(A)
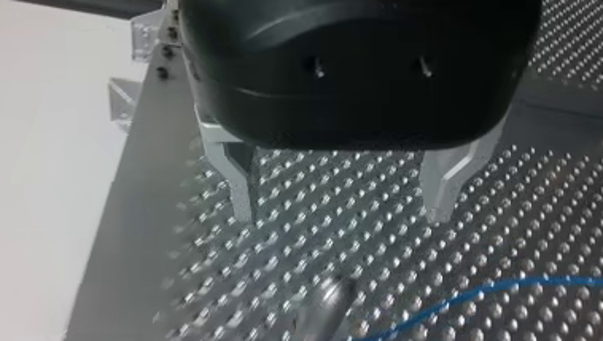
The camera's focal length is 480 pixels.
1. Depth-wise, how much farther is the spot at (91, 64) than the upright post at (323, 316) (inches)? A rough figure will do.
12
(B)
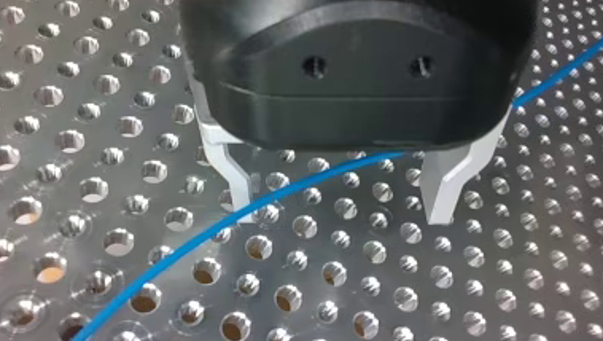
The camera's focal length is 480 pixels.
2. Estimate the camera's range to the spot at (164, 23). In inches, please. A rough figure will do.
8
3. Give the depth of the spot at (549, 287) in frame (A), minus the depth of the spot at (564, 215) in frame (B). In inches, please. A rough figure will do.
5
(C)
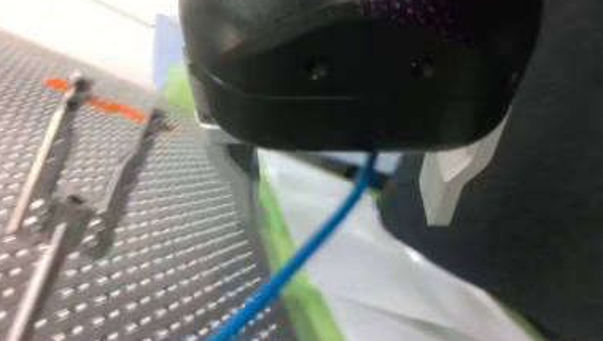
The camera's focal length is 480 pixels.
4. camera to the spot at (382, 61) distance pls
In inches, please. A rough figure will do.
3
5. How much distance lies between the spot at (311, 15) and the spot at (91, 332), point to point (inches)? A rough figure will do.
11
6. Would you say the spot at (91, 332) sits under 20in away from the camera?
Yes
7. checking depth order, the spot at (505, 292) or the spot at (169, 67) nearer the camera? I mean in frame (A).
spot at (505, 292)
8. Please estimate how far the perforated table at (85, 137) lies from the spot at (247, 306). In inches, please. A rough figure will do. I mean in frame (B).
3
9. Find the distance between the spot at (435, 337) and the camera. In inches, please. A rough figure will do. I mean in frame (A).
12
